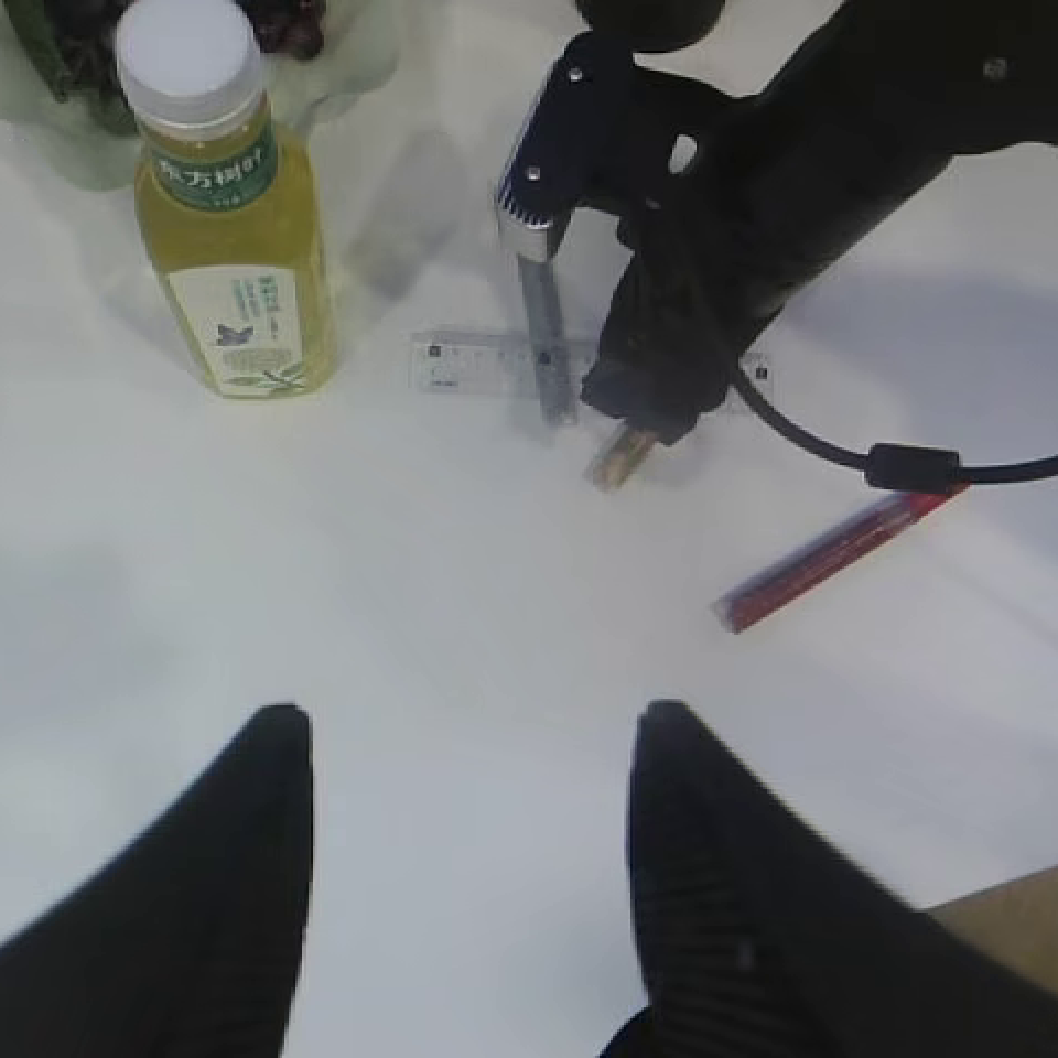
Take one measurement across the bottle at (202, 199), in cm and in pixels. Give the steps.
Actual span ≈ 5.9 cm
Opposite edges: (138, 208), (313, 185)
Apparent span = sqrt((313 - 138)^2 + (208 - 185)^2) = 177 px
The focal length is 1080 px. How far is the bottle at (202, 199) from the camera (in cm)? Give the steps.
Depth = focal length * actual span / apparent span = 1080 * 5.9 / 177 = 36.0 cm
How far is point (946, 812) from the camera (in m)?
0.459
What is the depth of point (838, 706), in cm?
46.9
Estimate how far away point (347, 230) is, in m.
0.521
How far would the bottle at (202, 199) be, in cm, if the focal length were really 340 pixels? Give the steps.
Depth = focal length * actual span / apparent span = 340 * 5.9 / 177 = 11.3 cm
